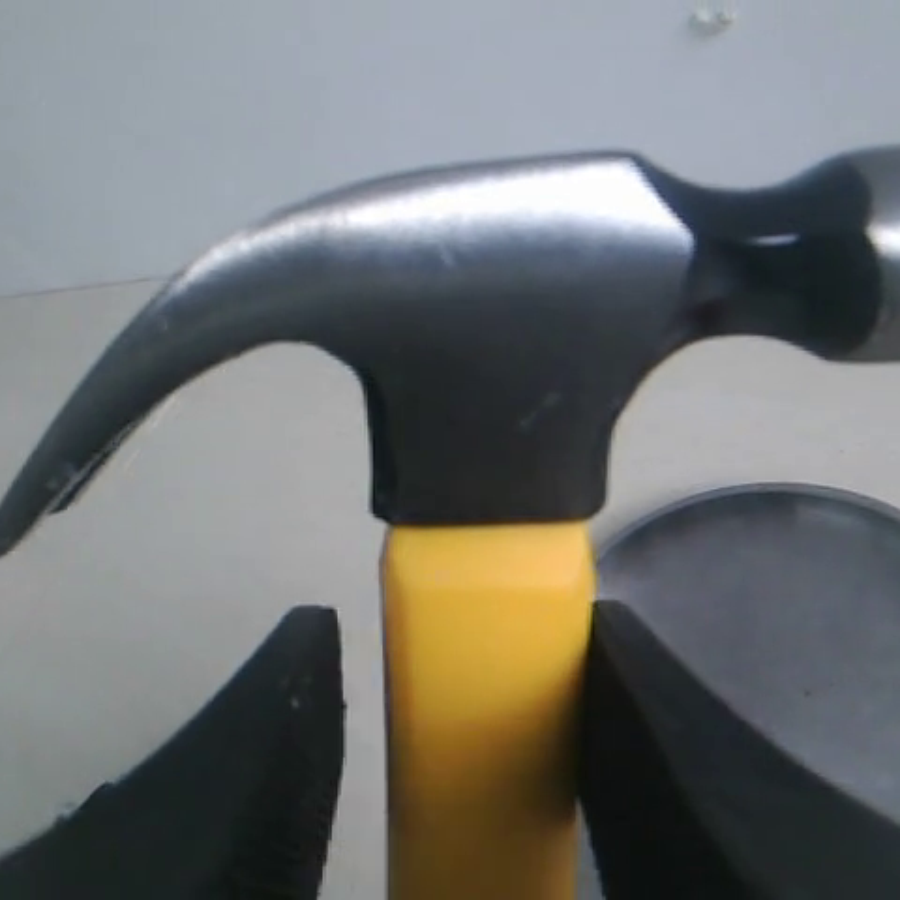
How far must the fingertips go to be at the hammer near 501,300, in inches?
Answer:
roughly 2.2 in
